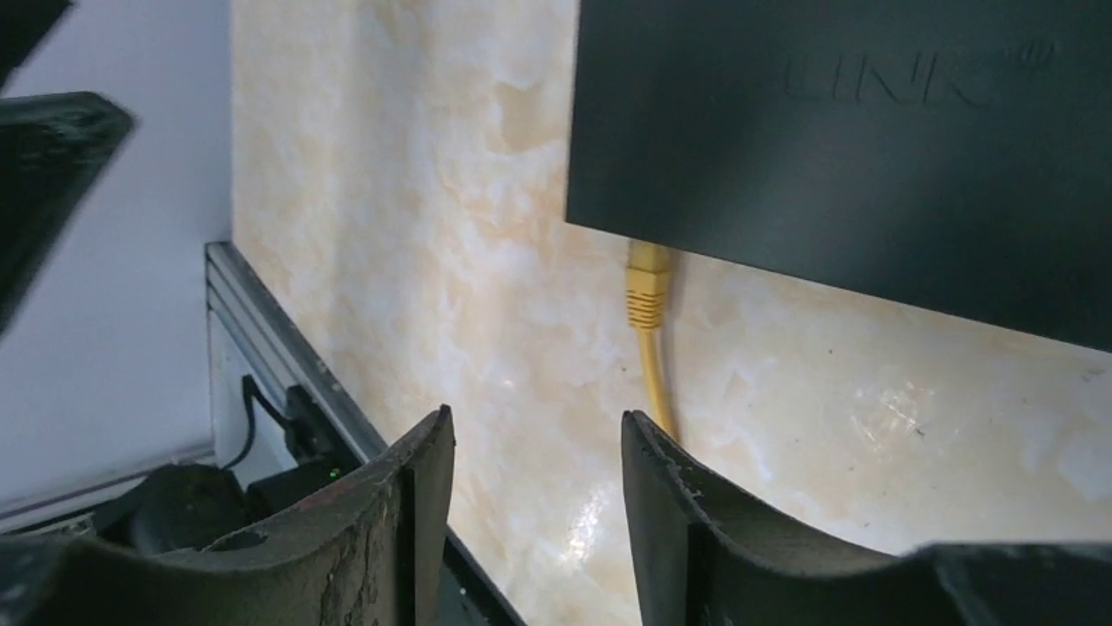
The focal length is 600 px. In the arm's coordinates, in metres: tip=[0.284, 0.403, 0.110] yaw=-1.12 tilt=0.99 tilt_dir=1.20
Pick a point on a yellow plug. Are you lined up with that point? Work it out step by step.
Yellow plug: at (650, 258)
Where the gripper would land if it went straight down: (720, 362)
Error right in the image ≈ -0.019 m
Error up in the image ≈ 0.036 m
Image right, in the arm's axes = (cos(yaw), sin(yaw)) = (cos(-1.12), sin(-1.12)) = (0.436, -0.900)
Image up, in the arm's axes = (-sin(yaw), cos(yaw)) = (0.900, 0.436)
Move = error right * image right + error up * image up = -0.019 * (0.436, -0.900) + 0.036 * (0.900, 0.436) = (0.024, 0.033) m
Target = tip + move = (0.284, 0.403) + (0.024, 0.033) = (0.308, 0.436) m
Distance to move = sqrt(0.024^2 + 0.033^2) = 0.041 m
Lined up (within 0.02 m)? 0.041 >= 0.02, so no
